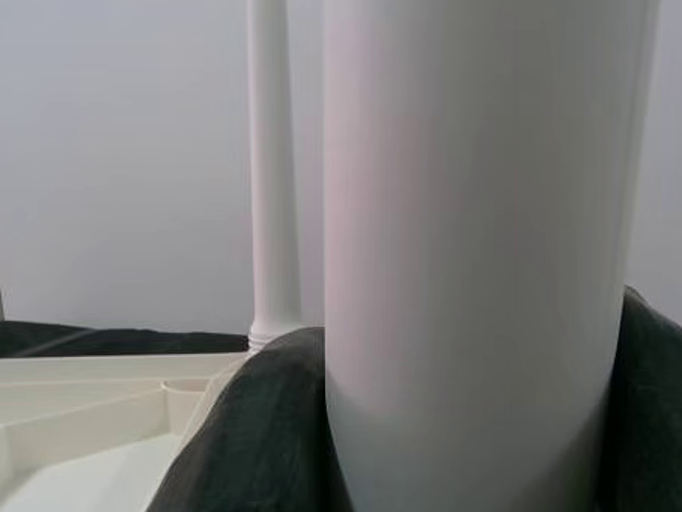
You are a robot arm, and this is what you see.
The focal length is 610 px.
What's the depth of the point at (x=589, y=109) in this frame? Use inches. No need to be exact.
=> 2 inches
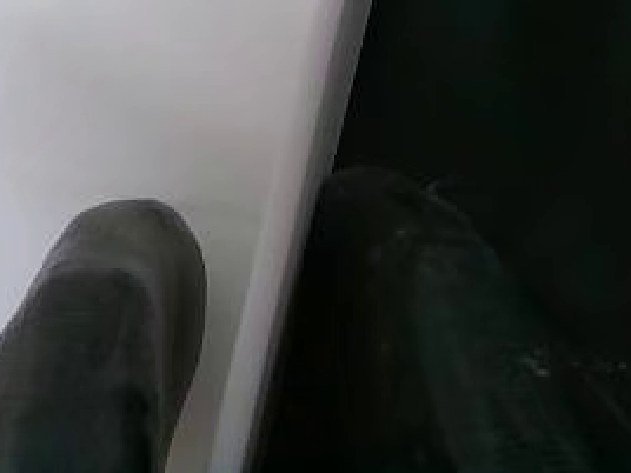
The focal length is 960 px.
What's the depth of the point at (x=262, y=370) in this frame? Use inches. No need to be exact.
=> 3 inches
